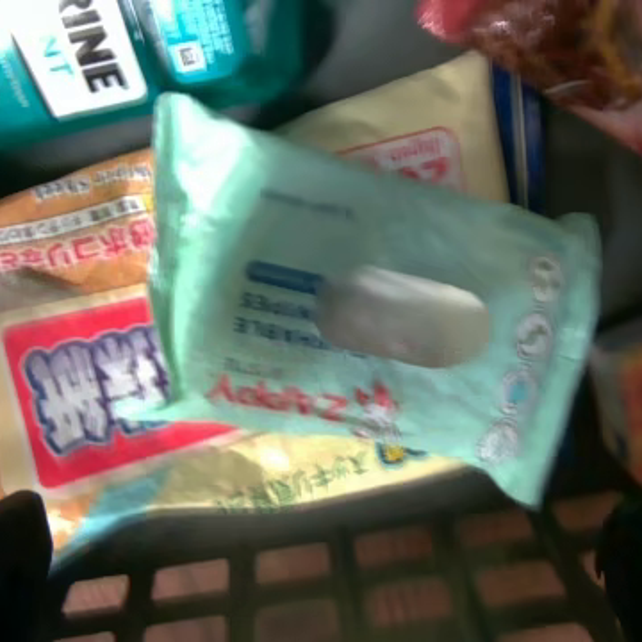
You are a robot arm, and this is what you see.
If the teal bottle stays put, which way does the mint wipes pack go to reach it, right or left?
left
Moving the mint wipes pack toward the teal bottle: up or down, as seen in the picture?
up
